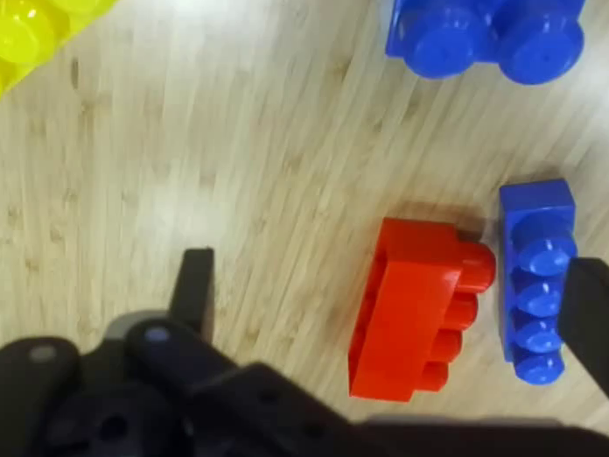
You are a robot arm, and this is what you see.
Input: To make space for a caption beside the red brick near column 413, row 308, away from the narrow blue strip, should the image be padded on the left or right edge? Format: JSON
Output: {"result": "left"}
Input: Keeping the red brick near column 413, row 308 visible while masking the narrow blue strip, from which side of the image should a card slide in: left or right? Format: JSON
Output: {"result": "right"}
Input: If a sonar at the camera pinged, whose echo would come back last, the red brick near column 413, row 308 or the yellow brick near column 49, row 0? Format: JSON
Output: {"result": "the red brick"}
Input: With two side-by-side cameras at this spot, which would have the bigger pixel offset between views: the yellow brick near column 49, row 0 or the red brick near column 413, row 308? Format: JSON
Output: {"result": "the yellow brick"}
